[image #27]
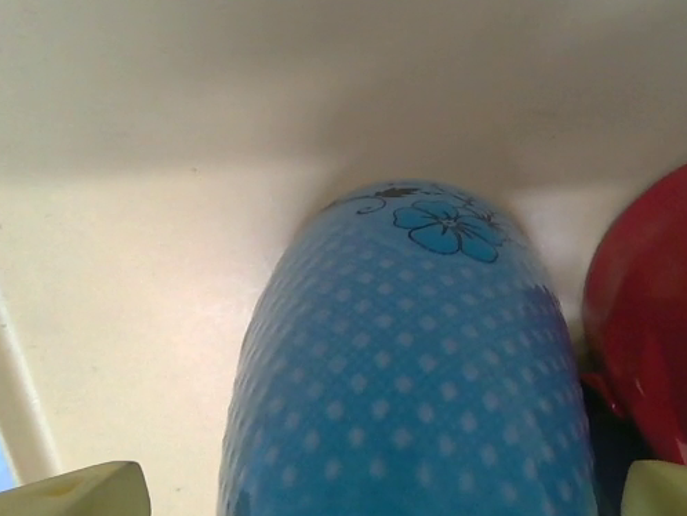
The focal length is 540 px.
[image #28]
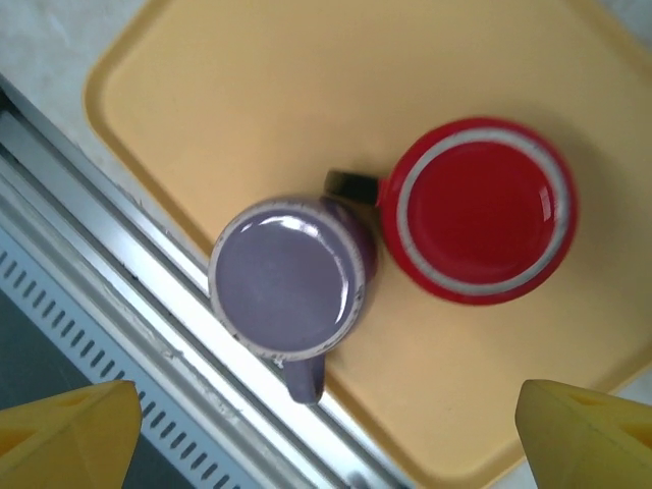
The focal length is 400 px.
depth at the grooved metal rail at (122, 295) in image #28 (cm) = 29.3
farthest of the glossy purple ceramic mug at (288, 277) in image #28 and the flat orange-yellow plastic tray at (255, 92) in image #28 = flat orange-yellow plastic tray
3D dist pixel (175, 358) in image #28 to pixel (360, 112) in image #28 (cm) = 21.3
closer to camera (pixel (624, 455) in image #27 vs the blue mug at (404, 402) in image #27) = blue mug at (404, 402) in image #27
